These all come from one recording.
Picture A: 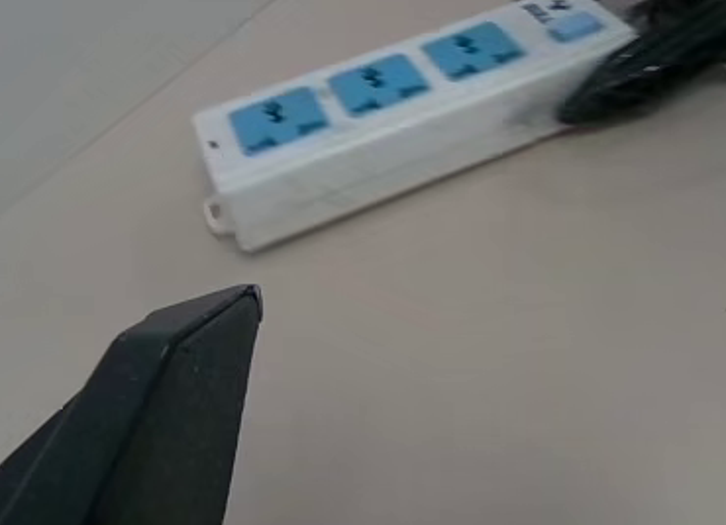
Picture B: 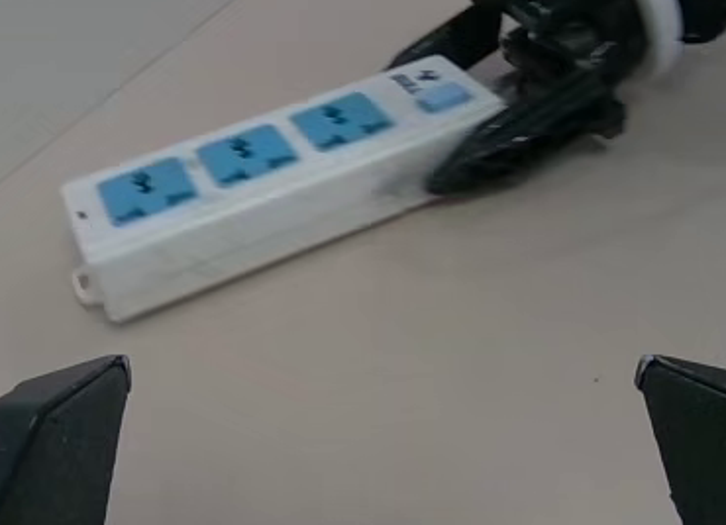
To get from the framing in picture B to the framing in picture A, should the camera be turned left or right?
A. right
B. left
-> B.
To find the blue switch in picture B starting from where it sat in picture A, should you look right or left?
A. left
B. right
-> A.
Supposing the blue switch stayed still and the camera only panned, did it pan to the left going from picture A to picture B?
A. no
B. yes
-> A.
